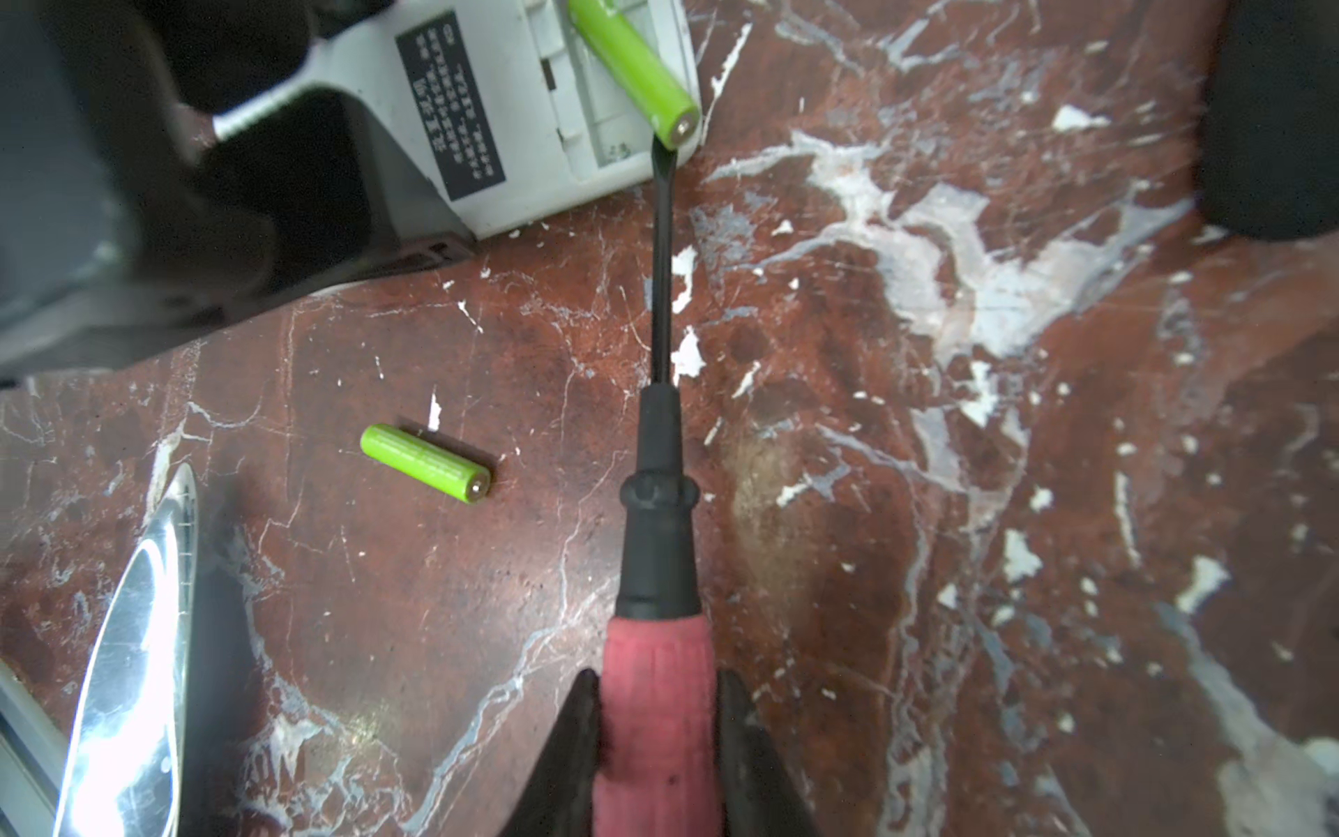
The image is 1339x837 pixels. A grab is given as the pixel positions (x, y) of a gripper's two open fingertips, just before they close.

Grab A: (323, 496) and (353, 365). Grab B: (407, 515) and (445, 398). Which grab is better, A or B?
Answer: B

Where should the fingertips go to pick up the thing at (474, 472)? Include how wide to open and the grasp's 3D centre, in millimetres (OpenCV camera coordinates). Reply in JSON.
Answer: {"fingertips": [[417, 514], [449, 406]], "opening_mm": 32, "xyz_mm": [-67, 11, 145]}

